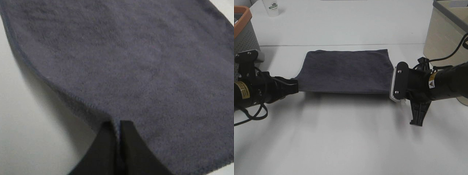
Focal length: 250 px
Of the spot at (206, 2) and the cloth at (127, 49), the lower depth value goes to the cloth at (127, 49).
Along the camera's viewing axis, the spot at (140, 123) is 228 millimetres out.
Measured in 3D, the distance from the spot at (126, 116) to the cloth at (127, 49) is 84 millimetres.
From where the picture was taken, the spot at (126, 116) is about 227 millimetres away.
The estimated depth of the spot at (119, 142) from the camera is 103 millimetres.
The depth at the spot at (137, 7) is 333 millimetres.
distance from the spot at (137, 7) to the spot at (72, 174) is roughly 292 millimetres
